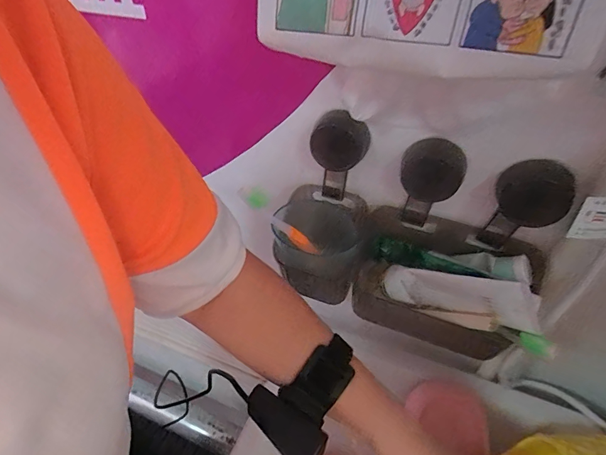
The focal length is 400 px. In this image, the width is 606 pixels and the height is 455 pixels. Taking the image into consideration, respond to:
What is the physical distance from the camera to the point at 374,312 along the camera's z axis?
460 millimetres

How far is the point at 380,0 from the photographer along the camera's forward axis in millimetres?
253

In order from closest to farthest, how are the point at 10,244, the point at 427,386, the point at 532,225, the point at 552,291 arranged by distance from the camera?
the point at 10,244
the point at 532,225
the point at 552,291
the point at 427,386

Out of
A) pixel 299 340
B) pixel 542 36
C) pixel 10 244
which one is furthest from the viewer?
pixel 299 340

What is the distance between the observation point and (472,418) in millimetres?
484

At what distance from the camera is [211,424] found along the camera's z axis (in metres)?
0.97

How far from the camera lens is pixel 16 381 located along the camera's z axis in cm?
15.9

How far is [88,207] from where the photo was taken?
18.2 centimetres

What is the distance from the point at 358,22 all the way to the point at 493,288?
0.25 m

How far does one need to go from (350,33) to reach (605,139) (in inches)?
9.48

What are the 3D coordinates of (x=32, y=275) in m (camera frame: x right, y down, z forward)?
(-0.118, 0.021, 0.165)

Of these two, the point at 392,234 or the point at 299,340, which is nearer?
the point at 299,340

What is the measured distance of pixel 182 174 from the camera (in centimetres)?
26.9

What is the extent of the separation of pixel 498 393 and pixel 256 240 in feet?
1.20

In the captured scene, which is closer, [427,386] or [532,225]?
[532,225]

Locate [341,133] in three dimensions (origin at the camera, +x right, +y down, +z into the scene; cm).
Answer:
(3.7, -9.3, 39.5)

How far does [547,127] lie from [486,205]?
0.09 m

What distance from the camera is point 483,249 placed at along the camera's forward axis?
44.0 cm

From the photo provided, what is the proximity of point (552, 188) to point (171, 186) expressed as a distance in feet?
1.06

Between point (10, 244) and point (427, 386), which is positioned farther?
point (427, 386)

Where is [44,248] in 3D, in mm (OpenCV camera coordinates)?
(-115, 9, 168)

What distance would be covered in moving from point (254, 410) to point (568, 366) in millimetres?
439

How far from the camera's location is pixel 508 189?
0.38 m
